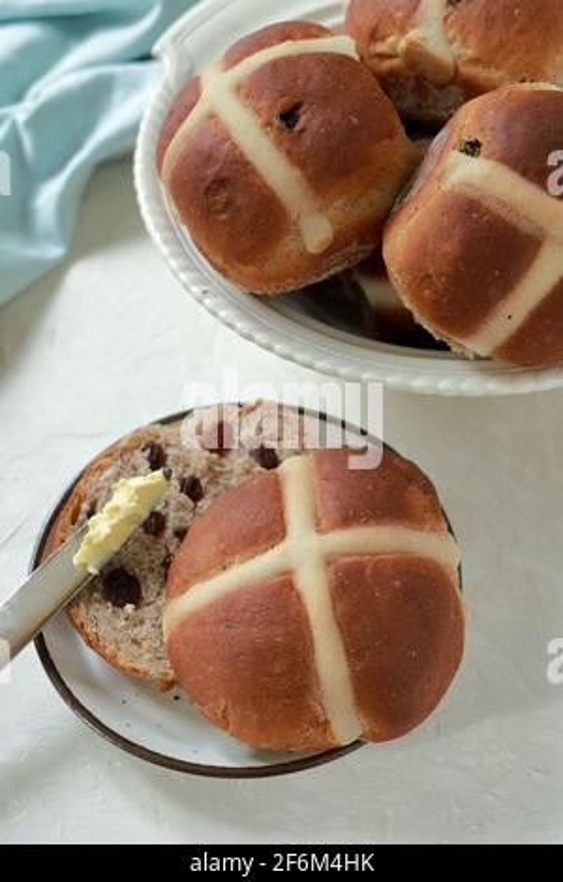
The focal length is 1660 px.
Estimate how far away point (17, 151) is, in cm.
59.1
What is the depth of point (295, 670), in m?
0.42
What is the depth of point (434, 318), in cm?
43.9
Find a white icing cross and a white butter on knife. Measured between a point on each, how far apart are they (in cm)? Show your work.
White icing cross: pixel (316, 580), depth ≈ 42.3 cm
White butter on knife: pixel (119, 518), depth ≈ 46.2 cm
Offset across the image ≈ 5.6 cm
Depth offset = 46.2 - 42.3 = 3.9 cm
Total distance = sqrt(offset across the image^2 + depth offset^2) = sqrt(5.6^2 + 3.9^2) = 6.8 cm
